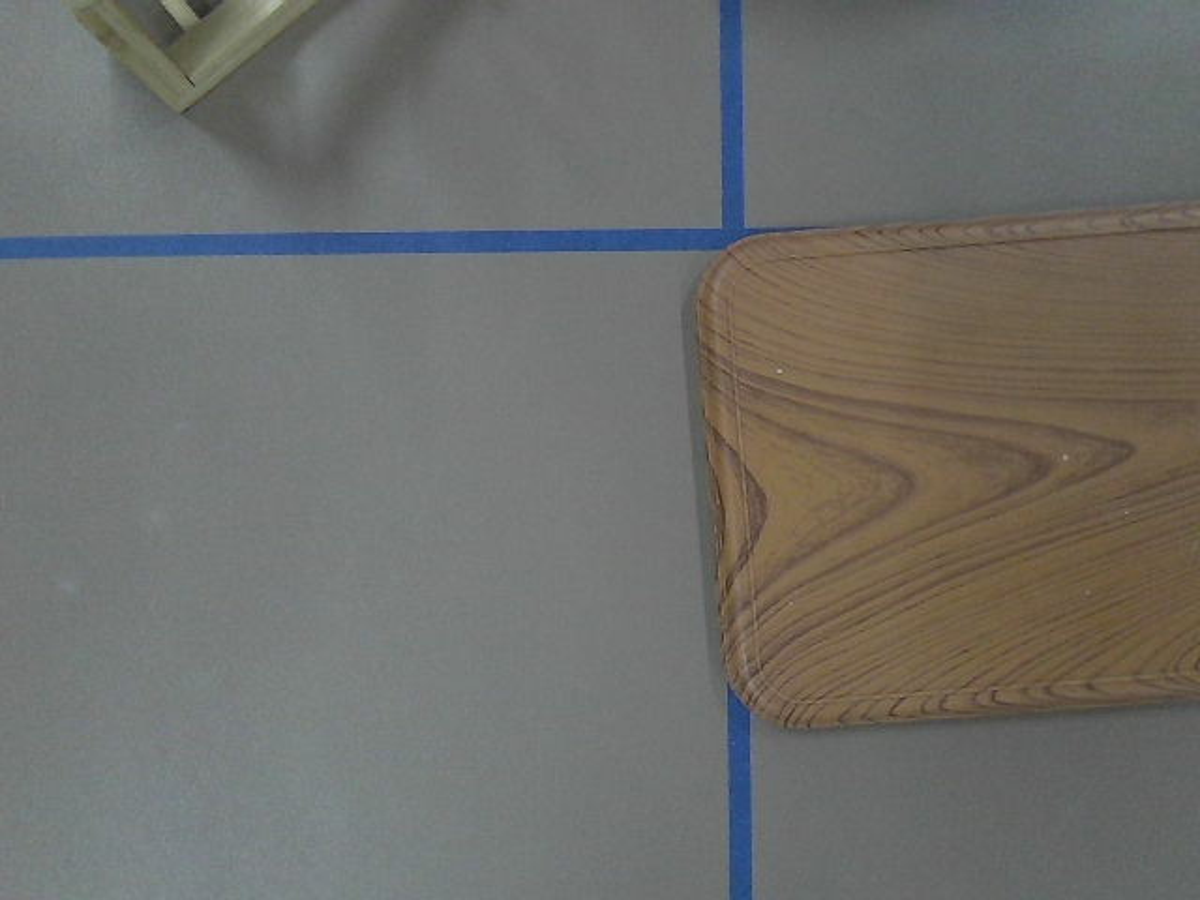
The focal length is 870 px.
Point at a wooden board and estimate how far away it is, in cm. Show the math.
Position in the image: (951, 411)
Edge pixels: (945, 223), (980, 713)
Apparent span = sqrt((980 - 945)^2 + (713 - 223)^2) = 491 px
Real span: about 21.1 cm
Distance from the camera = focal length * real span / apparent span = 870 * 21.1 / 491 = 37.4 cm
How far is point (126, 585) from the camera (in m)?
0.391
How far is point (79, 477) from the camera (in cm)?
39.3
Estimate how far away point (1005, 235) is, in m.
0.380
